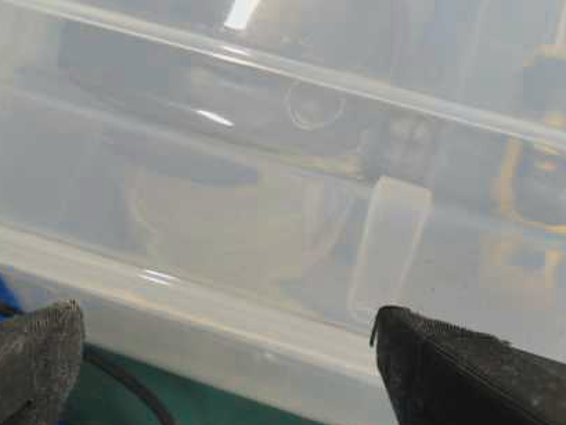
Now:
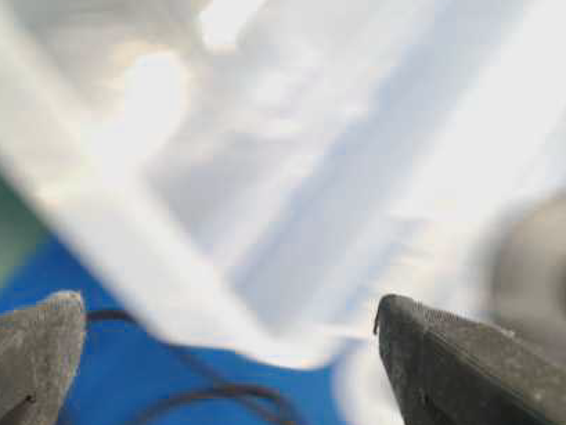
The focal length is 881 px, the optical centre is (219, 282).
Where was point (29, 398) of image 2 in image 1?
on the gripper
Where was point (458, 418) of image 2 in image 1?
on the gripper
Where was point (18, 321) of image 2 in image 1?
on the gripper
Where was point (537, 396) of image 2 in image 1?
on the gripper
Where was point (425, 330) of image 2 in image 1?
on the gripper
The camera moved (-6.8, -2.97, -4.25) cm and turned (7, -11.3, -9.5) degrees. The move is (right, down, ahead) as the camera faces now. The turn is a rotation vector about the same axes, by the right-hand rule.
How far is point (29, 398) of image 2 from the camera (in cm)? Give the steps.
Match in image 1: it moves with the camera, so can't triangulate
Depth ≈ 14.2 cm
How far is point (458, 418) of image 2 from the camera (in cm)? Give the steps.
Match in image 1: it moves with the camera, so can't triangulate
Depth ≈ 12.4 cm
